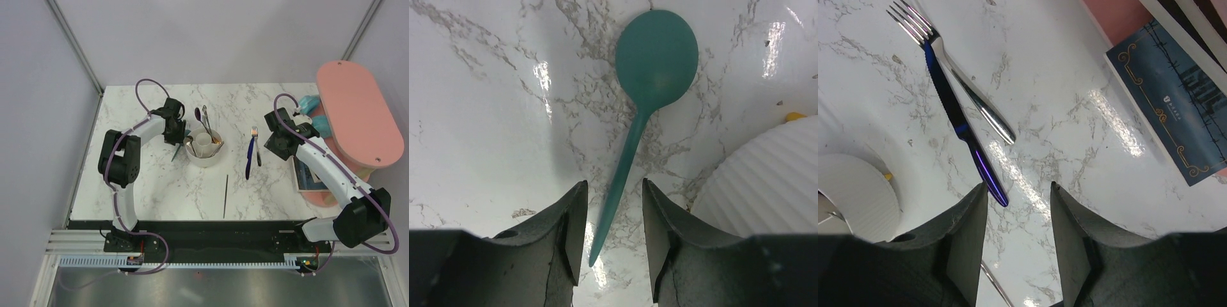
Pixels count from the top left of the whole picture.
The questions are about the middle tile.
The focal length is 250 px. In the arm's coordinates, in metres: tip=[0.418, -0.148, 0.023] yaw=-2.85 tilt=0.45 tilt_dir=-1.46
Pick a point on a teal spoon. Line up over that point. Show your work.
Teal spoon: pixel (655, 59)
Going straight down, the gripper lands at: (613, 179)
Error right in the picture ≈ 0.021 m
Error up in the picture ≈ 0.071 m
Picture right, in the arm's axes = (cos(yaw), sin(yaw)) = (cos(-2.85), sin(-2.85)) = (-0.958, -0.287)
Picture up, in the arm's axes = (-sin(yaw), cos(yaw)) = (0.287, -0.958)
Move = error right × picture right + error up × picture up = 0.021 × (-0.958, -0.287) + 0.071 × (0.287, -0.958) = (0.000, -0.074) m
Goal = tip + move = (0.418, -0.148) + (0.000, -0.074) = (0.418, -0.222) m
Distance to move = √(0.000² + (-0.074)²) = 0.074 m
Lined up to begin with (within 0.02 m)? 0.074 ≥ 0.02, so no
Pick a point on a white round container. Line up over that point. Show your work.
White round container: pixel (770, 181)
Going straight down, the gripper lands at: (613, 179)
Error right in the picture ≈ 0.064 m
Error up in the picture ≈ 0.023 m
Picture right, in the arm's axes = (cos(yaw), sin(yaw)) = (cos(-2.85), sin(-2.85)) = (-0.958, -0.287)
Picture up, in the arm's axes = (-sin(yaw), cos(yaw)) = (0.287, -0.958)
Move = error right × picture right + error up × picture up = 0.064 × (-0.958, -0.287) + 0.023 × (0.287, -0.958) = (-0.055, -0.040) m
Goal = tip + move = (0.418, -0.148) + (-0.055, -0.040) = (0.363, -0.188) m
Distance to move = √((-0.055)² + (-0.040)²) = 0.068 m
Lined up to begin with (within 0.02 m)? 0.068 ≥ 0.02, so no
